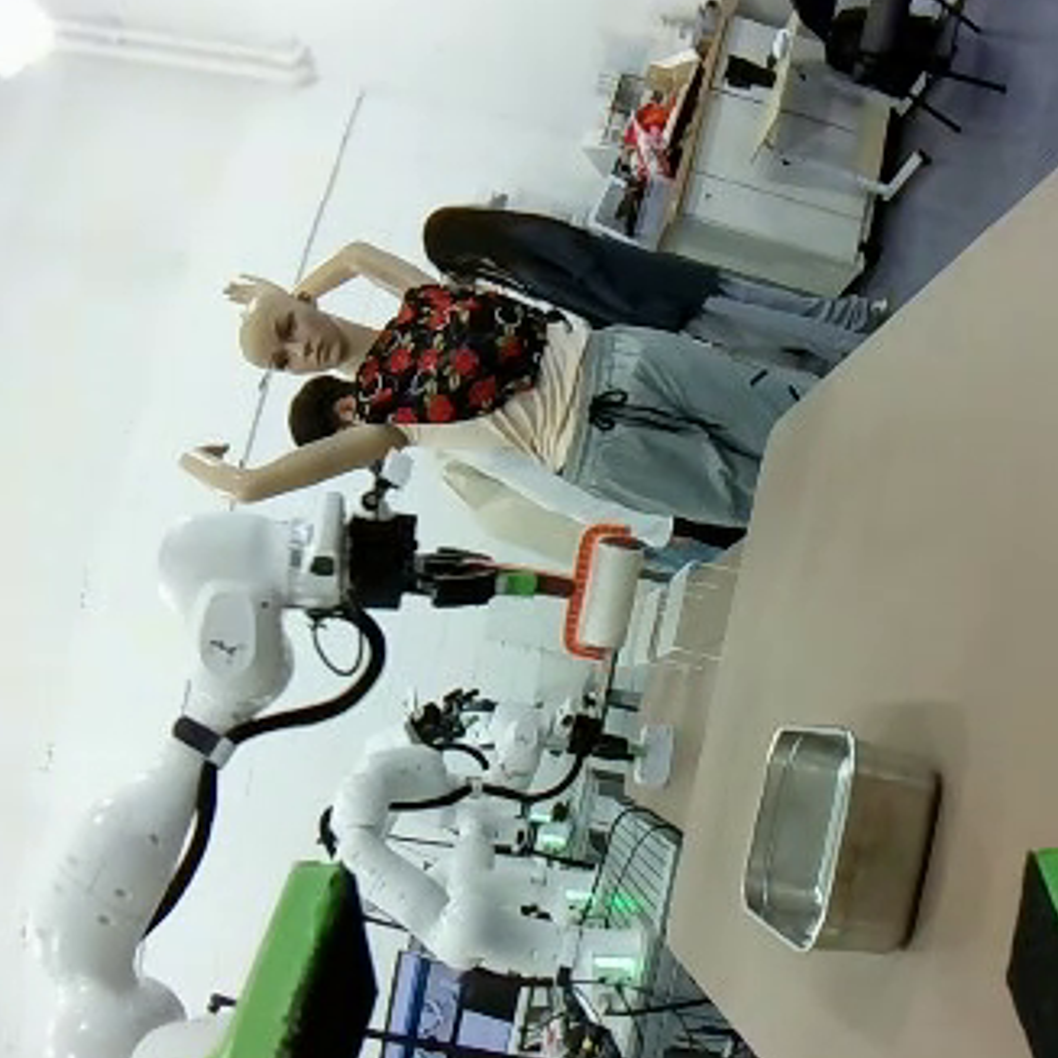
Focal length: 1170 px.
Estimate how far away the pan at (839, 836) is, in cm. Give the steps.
Physical size ~ 11.5 cm
Edges: (820, 950), (862, 741)
Apparent size = sqrt((862 - 820)**2 + (950 - 741)**2) = 213 px
Distance = focal length * physical size / apparent size = 1170 * 11.5 / 213 = 63.2 cm
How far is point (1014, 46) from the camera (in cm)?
307.1
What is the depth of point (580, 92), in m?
4.264
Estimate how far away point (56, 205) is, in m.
3.917
